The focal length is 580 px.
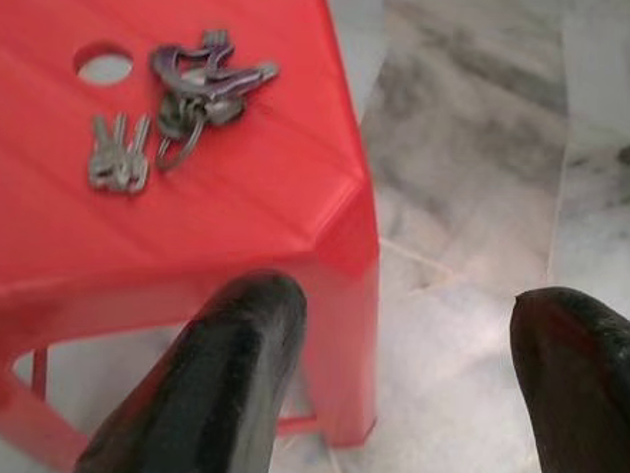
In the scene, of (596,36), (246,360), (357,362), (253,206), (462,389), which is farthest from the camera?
(596,36)

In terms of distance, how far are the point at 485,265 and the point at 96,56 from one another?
58.6 centimetres

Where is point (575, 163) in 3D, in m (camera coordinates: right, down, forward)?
(0.397, -0.112, 0.852)

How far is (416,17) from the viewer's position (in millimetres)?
983

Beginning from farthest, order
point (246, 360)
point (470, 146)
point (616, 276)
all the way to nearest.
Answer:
point (470, 146) > point (616, 276) > point (246, 360)

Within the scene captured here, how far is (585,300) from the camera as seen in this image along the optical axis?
8.4 centimetres

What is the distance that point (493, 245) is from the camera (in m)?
0.788

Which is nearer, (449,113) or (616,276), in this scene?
(616,276)

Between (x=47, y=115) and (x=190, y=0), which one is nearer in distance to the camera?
(x=47, y=115)

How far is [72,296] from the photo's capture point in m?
0.262

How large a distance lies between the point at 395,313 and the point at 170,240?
508 mm

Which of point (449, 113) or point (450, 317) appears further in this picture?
point (449, 113)

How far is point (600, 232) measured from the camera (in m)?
0.801

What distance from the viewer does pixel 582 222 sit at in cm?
80.7

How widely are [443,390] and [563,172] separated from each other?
0.394 metres

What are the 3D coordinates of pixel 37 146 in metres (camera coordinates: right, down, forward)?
(-0.134, -0.043, 0.291)

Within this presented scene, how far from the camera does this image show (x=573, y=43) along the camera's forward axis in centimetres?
96.2

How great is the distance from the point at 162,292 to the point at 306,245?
7.0 cm

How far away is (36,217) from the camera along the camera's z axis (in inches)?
10.68

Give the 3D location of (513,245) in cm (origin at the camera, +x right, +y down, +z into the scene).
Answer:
(28.0, 1.2, 78.9)

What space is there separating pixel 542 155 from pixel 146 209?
2.396 feet

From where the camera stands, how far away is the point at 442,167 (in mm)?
846

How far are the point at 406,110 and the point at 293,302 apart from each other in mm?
837
